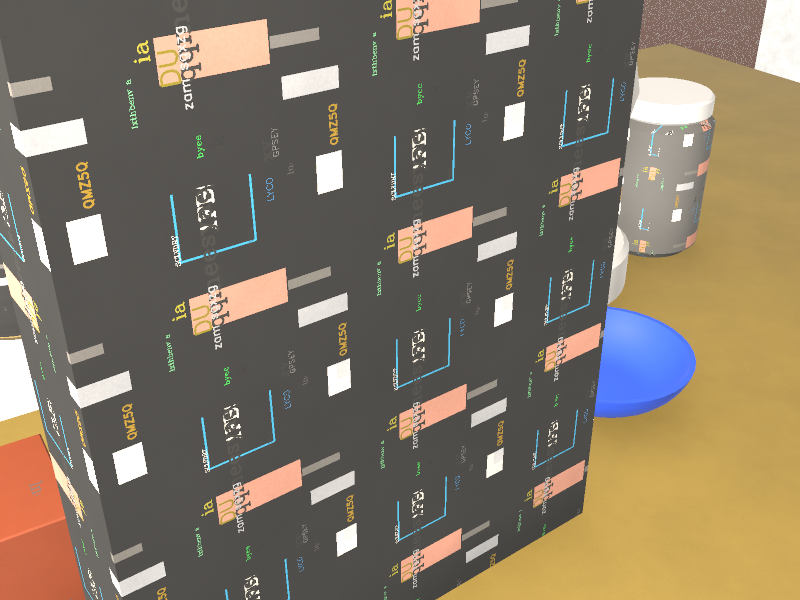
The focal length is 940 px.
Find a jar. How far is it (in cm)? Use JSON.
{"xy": [666, 166], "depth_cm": 66.6}
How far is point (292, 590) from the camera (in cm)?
36.0
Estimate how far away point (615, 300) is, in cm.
65.3
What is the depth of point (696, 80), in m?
1.091
